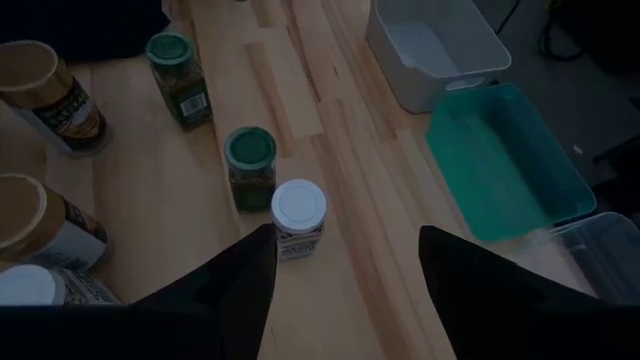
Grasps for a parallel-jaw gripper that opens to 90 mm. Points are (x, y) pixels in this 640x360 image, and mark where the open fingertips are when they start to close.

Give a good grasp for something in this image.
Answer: [[259, 209], [335, 225]]

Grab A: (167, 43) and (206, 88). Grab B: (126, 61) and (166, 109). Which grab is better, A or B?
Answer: A

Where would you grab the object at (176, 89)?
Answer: [[142, 76], [208, 63]]

